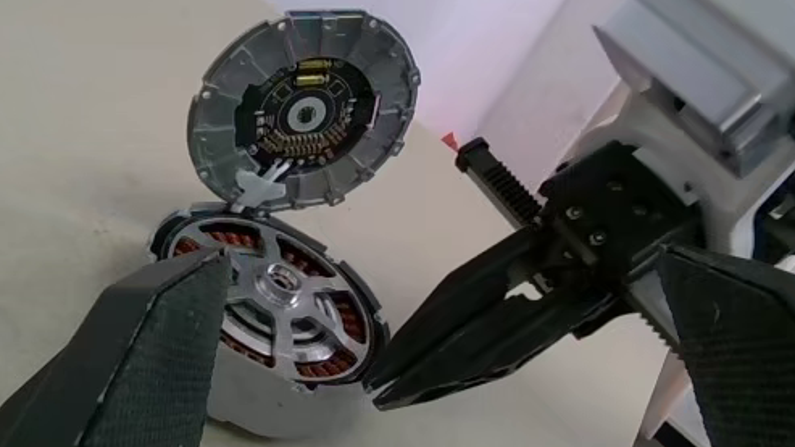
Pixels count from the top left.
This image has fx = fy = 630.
Estimate how far from the lens the lid near (303,105) is. I need it in cm. Format: JSON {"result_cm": 21.0}
How wide should I open the fingers to get around the lid near (303,105)? I need it in cm. Format: JSON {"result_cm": 7.6}
